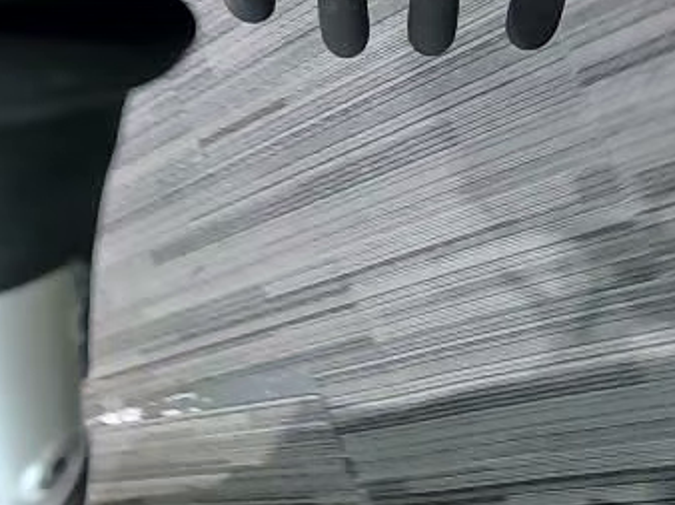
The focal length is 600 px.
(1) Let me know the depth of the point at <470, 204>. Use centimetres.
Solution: 64.9 centimetres
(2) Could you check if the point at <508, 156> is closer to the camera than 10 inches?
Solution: No
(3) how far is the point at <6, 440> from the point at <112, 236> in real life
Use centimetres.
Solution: 87.8 centimetres
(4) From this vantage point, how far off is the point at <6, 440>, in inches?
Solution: 4.2 inches
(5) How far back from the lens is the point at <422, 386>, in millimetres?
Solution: 758 millimetres
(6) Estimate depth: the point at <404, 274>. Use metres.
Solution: 0.720 metres
